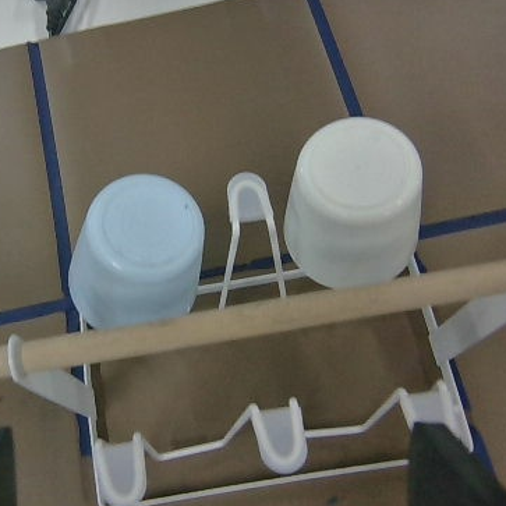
Is the cup @ x=354, y=202 sitting left or right of the fingertips?

right

How far ahead along the tool axis is the cup @ x=354, y=202 from the TCP in mm? Digits only.

187

How far vertically does the cup @ x=354, y=202 sit from the gripper's forward line, in the gripper's own frame in mm?

39 up

